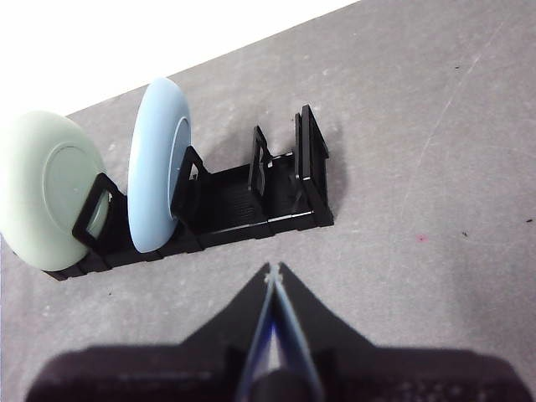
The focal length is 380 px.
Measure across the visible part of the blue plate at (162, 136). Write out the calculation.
Real size: about 18.1 cm
Edges: (144, 251), (170, 80)
Size in pixels = sqrt((170 - 144)^2 + (251 - 80)^2) = 173 px
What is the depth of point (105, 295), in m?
0.48
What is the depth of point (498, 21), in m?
0.51
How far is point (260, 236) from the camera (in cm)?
43.5
